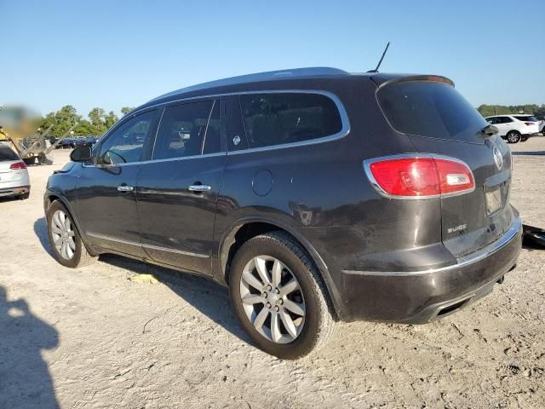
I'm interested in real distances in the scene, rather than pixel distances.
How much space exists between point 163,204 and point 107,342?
3.77 ft

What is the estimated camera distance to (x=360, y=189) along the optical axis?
2396 millimetres

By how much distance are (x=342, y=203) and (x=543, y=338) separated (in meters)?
1.84

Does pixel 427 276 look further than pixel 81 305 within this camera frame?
No

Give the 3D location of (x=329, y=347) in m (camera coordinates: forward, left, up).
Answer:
(3.04, -0.41, -1.02)

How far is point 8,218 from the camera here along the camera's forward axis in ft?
28.2

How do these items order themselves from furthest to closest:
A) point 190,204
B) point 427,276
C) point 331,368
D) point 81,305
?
1. point 81,305
2. point 190,204
3. point 331,368
4. point 427,276

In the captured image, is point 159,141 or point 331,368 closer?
point 331,368

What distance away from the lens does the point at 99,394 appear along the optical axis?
8.52ft

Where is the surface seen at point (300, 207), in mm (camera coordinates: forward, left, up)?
(2613, -170, -18)

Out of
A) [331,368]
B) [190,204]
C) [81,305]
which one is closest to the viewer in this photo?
[331,368]

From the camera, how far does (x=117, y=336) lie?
3309 millimetres

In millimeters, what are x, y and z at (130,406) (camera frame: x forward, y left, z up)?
(2479, 828, -1177)

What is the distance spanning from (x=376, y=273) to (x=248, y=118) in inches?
58.7

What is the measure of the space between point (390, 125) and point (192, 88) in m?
2.02

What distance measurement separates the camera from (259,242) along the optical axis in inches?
113

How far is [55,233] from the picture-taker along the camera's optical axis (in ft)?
17.2

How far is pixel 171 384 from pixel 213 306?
46.7 inches

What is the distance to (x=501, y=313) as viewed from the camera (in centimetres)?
336

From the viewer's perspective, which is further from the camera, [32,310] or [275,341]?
[32,310]

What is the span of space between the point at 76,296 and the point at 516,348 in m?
3.82

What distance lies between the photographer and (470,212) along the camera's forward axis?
2516 millimetres

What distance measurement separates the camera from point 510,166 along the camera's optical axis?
310 cm
